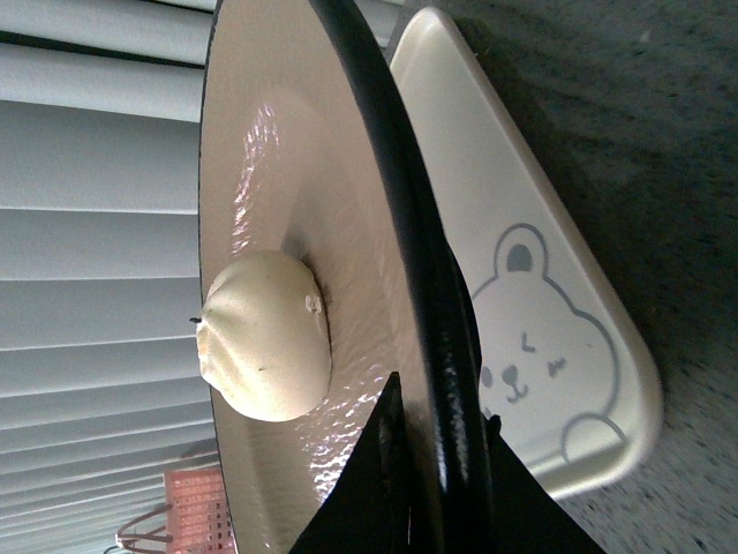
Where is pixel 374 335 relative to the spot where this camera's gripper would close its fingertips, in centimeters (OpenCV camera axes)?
(-0.7, -0.8, 3.0)

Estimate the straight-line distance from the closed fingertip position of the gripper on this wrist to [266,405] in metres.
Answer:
0.070

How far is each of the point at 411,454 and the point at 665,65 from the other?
0.152 metres

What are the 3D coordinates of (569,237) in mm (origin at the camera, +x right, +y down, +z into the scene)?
(75, -17, 172)

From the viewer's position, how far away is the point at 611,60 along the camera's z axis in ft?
0.545

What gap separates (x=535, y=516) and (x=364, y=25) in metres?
0.076

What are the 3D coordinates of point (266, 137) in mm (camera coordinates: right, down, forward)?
(-39, -55, 175)

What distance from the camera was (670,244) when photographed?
0.479 feet

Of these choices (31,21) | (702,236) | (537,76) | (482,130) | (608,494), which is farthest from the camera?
(31,21)

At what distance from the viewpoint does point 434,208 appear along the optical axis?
0.062 metres

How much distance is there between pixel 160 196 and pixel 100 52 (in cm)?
13.3

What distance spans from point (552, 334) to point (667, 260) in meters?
0.052

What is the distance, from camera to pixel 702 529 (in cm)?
13.9

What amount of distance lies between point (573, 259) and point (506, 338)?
5.7 centimetres

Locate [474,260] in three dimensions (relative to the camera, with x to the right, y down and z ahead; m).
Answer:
(0.054, -0.012, 0.237)

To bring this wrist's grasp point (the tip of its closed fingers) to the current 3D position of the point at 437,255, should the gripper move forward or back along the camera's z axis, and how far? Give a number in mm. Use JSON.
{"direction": "back", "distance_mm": 40}

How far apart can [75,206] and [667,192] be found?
440mm

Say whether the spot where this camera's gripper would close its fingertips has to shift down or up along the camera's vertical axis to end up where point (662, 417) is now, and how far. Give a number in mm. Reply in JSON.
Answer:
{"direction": "down", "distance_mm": 21}

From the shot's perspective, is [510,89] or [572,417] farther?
[510,89]

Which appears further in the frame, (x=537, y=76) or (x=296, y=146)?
(x=537, y=76)

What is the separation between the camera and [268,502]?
21.8cm

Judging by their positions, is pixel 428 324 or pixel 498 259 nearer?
pixel 428 324

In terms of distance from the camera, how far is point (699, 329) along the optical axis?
0.453 ft

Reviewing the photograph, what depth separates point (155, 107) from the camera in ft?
1.128

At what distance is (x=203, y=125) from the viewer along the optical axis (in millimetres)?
219

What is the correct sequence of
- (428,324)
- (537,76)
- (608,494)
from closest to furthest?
(428,324)
(608,494)
(537,76)

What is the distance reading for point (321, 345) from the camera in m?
0.156
